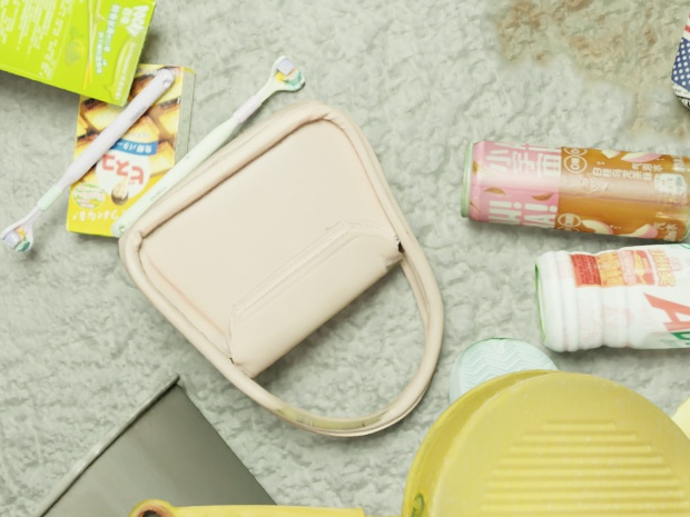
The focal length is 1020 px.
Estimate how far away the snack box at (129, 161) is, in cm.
81.3
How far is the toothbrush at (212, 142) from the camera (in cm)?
77.7
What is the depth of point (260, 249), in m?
0.688
